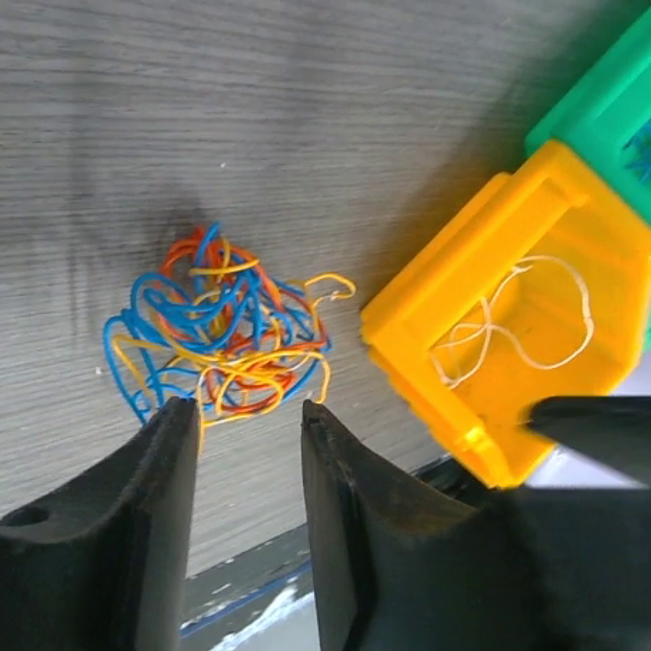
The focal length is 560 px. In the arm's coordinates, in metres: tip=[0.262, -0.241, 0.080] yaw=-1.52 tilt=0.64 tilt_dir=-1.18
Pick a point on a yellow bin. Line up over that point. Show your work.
Yellow bin: pixel (551, 215)
Going straight down, the gripper lands at: (174, 336)
Gap right in the image ≈ 0.174 m
Gap up in the image ≈ 0.001 m
Image right, in the arm's axes = (cos(yaw), sin(yaw)) = (cos(-1.52), sin(-1.52)) = (0.051, -0.999)
Image up, in the arm's axes = (-sin(yaw), cos(yaw)) = (0.999, 0.051)
Move = gap right · image right + gap up · image up = 0.174 · (0.051, -0.999) + 0.001 · (0.999, 0.051) = (0.010, -0.174) m
Goal = tip + move = (0.262, -0.241) + (0.010, -0.174) = (0.272, -0.415) m
Length of the move = √(0.010² + (-0.174)²) = 0.174 m
Lined up before the move (within 0.02 m)? 0.174 ≥ 0.02, so no
